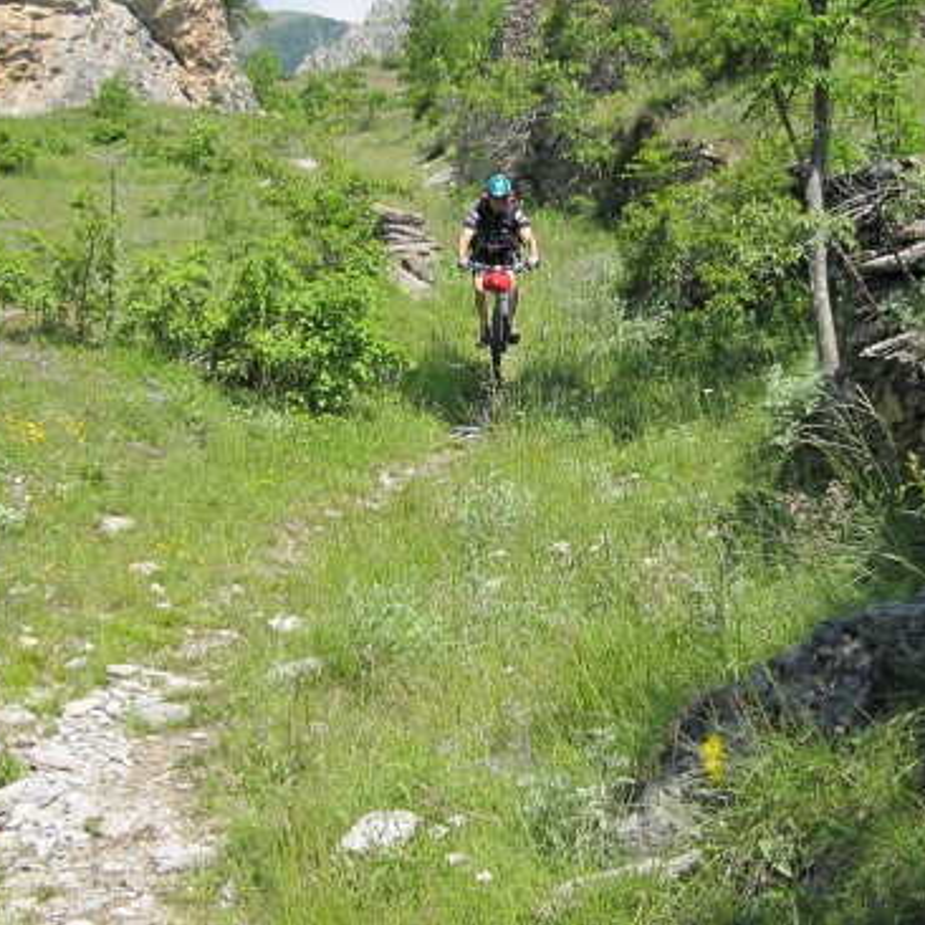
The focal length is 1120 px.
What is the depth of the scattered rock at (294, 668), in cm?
553.5
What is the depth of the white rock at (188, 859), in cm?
414.5
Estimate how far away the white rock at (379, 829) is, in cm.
396.1
